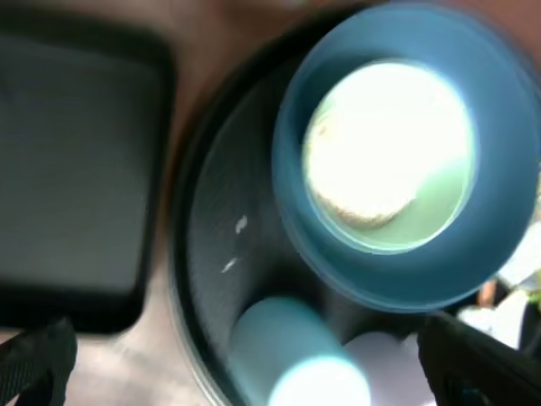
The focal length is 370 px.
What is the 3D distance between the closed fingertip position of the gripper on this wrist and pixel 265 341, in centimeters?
13.9

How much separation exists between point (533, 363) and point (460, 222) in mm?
248

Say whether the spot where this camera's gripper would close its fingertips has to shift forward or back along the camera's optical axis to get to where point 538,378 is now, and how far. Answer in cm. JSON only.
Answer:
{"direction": "back", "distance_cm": 3.1}

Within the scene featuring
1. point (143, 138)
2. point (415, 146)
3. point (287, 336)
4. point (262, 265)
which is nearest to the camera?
point (287, 336)

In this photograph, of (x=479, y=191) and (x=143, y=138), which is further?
(x=479, y=191)

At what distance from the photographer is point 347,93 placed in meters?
0.265

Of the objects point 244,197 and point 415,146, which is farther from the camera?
point 415,146

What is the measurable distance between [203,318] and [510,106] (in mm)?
270

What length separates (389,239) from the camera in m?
0.282

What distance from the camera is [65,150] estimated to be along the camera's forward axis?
0.233 meters

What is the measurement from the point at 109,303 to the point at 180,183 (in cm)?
9.5

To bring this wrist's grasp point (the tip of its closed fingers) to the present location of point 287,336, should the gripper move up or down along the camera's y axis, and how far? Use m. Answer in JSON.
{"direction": "down", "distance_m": 0.045}

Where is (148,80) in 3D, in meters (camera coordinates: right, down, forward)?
(-0.084, -0.083, 0.245)

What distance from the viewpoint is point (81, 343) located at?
24.0 cm

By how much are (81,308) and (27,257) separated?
0.158 feet

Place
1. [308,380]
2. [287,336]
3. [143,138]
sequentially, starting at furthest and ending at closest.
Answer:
[143,138] → [287,336] → [308,380]

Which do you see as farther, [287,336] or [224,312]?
[224,312]

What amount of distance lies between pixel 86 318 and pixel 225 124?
16.0cm

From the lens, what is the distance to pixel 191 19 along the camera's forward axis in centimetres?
25.4

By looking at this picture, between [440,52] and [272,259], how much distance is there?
19.5 centimetres

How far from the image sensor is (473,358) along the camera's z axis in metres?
0.076

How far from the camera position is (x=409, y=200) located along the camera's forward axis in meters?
0.293

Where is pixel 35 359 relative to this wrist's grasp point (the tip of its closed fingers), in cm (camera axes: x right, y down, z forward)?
(-4.3, 0.0, -2.0)

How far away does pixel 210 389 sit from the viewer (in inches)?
9.75

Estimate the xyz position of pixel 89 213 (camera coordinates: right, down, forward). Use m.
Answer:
(-0.121, 0.007, 0.237)

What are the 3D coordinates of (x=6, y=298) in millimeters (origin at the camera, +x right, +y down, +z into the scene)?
(-171, 62, 225)

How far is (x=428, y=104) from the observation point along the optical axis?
0.288m
